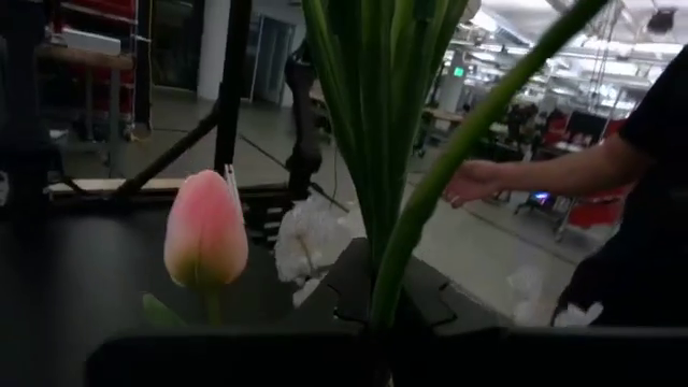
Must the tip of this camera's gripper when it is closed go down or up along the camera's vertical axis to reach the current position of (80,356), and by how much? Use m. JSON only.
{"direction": "down", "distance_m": 0.168}

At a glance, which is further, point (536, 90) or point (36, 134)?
point (536, 90)

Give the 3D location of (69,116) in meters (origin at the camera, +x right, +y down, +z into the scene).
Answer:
(-2.517, -0.728, 3.126)

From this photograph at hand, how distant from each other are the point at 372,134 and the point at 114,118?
356.2 centimetres

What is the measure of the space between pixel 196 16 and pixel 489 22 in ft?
15.28

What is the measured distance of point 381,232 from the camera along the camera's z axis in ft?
0.31

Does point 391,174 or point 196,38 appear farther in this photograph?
point 196,38

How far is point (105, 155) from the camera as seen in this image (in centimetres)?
315.7

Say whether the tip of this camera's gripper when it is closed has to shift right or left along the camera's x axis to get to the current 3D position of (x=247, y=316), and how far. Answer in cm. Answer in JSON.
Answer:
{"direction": "left", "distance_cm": 16.0}

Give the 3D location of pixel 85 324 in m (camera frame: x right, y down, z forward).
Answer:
(-0.338, 0.165, 0.446)

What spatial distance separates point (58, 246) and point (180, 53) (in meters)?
5.92

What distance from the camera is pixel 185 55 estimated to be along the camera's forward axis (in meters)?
5.59

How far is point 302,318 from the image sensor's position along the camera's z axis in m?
0.06

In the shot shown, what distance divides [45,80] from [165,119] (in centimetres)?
188.2

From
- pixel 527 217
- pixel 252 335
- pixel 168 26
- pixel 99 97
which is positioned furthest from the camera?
pixel 168 26

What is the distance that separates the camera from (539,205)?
4.87 m

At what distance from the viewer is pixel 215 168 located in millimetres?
854

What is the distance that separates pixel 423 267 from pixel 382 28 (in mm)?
62

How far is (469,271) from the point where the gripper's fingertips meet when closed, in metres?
2.89

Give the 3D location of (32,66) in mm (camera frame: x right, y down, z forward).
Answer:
(-568, -237, 625)

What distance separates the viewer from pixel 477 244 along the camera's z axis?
3.35m

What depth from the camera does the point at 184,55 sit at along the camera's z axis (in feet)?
18.31

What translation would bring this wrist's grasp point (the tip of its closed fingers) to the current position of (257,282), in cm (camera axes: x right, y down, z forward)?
(-16.7, 13.2, 50.5)

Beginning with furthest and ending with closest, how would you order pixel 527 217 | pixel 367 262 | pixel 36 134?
pixel 527 217 → pixel 36 134 → pixel 367 262

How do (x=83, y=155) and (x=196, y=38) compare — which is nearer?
(x=83, y=155)

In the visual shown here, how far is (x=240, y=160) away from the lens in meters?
3.98

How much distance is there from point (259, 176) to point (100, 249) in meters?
3.08
